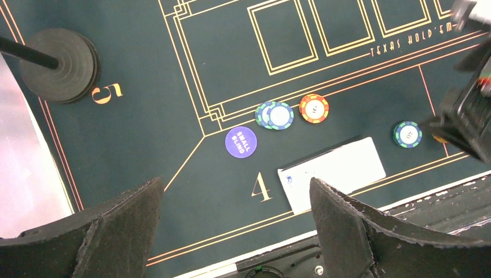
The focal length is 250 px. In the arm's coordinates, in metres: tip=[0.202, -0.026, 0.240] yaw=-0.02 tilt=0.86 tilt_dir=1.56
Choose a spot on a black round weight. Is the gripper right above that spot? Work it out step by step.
Black round weight: pixel (62, 84)
Going straight down, the gripper lands at: (243, 159)
Offset right in the image ~ -0.262 m
Offset up in the image ~ 0.108 m
Image right, in the arm's axes = (cos(yaw), sin(yaw)) = (cos(-0.02), sin(-0.02)) = (1.000, -0.020)
Image up, in the arm's axes = (-sin(yaw), cos(yaw)) = (0.020, 1.000)
Move = offset right * image right + offset up * image up = -0.262 * (1.000, -0.020) + 0.108 * (0.020, 1.000) = (-0.260, 0.113) m
New position = tip + move = (0.202, -0.026) + (-0.260, 0.113) = (-0.058, 0.087) m
Length of the move = sqrt((-0.260)**2 + 0.113**2) = 0.283 m
Lined up (within 0.02 m)? 0.283 >= 0.02, so no
